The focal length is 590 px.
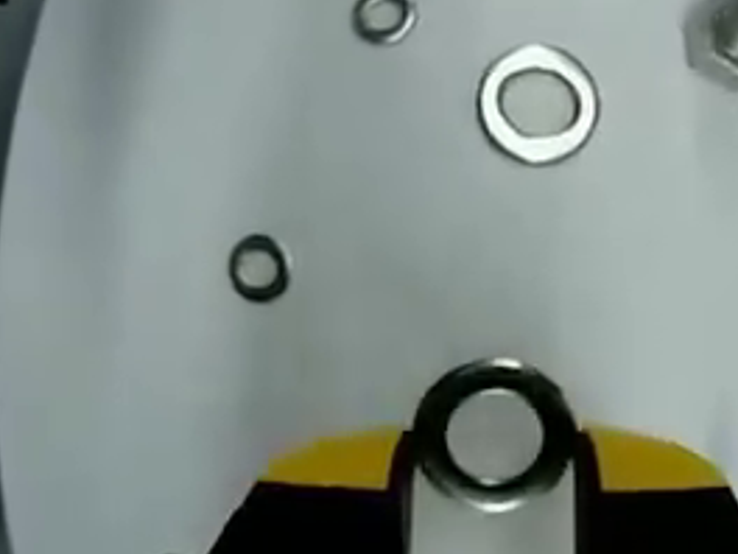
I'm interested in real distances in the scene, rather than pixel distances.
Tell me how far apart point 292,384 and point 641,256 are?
10.6 centimetres

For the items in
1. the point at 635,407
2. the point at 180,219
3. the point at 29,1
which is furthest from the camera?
the point at 29,1

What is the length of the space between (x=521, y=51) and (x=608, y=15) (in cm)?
3.1

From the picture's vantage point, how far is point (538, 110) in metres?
0.160

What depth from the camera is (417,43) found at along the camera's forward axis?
167mm

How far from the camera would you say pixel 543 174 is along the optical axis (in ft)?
0.525

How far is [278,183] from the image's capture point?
17.2 cm

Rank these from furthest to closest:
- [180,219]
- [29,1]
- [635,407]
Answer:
[29,1] > [180,219] > [635,407]

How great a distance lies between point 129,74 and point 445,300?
12.7 cm

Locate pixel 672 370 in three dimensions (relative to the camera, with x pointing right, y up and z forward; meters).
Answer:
(0.085, -0.030, 0.153)

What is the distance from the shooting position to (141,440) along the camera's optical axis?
177 mm

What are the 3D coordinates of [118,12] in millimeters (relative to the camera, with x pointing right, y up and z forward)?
(-93, 88, 184)

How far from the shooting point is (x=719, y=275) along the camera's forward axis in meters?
0.151

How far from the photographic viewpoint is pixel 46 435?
0.183 meters

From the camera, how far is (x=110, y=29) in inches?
7.24

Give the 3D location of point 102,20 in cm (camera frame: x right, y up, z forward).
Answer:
(-10.0, 8.6, 18.5)

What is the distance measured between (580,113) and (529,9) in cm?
3.7

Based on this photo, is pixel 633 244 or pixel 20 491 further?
pixel 20 491

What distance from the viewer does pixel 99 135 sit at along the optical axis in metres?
0.182

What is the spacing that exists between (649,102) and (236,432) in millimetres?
158

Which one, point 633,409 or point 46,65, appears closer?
point 633,409

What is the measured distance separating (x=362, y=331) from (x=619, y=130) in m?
0.094
